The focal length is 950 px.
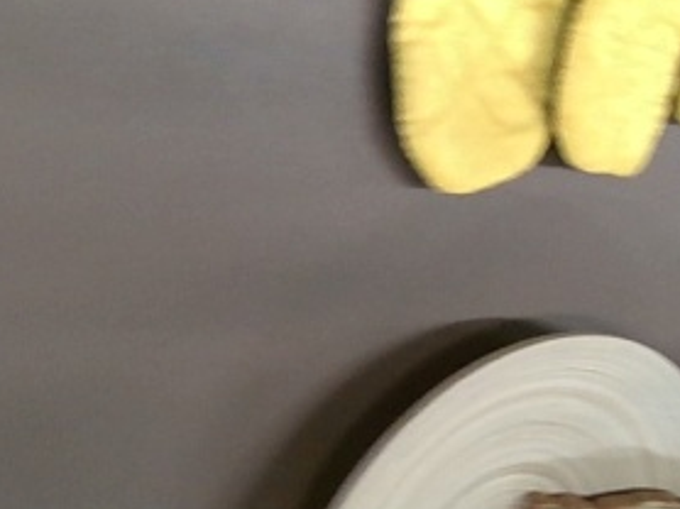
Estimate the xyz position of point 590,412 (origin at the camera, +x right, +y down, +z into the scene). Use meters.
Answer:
(0.137, 0.086, 0.511)

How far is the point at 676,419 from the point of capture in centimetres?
53.9

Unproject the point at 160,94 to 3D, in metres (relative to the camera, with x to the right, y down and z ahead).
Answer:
(-0.070, -0.063, 0.374)

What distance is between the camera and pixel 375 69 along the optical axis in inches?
16.61

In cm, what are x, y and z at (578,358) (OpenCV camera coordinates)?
(12.2, 5.3, 48.2)

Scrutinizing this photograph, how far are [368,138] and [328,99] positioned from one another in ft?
0.090

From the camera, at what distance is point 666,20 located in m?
0.465

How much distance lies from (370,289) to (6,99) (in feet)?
0.608

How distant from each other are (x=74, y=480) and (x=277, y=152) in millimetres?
160

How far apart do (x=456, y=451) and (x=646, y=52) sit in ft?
0.719

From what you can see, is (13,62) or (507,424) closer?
(13,62)

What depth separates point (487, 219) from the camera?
47.6cm

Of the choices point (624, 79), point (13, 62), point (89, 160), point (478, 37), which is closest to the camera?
point (13, 62)

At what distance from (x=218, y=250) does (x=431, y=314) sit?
122mm

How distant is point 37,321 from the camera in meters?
0.371

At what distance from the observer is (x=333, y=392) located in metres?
0.453

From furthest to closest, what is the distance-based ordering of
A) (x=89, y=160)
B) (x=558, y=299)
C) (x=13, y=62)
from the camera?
(x=558, y=299) → (x=89, y=160) → (x=13, y=62)

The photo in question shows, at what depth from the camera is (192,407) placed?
16.33 inches

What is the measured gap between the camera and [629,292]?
0.545m

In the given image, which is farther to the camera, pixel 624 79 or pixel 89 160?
pixel 624 79

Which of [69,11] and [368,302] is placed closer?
[69,11]

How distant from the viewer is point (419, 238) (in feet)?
1.497

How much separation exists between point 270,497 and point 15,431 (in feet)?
0.416
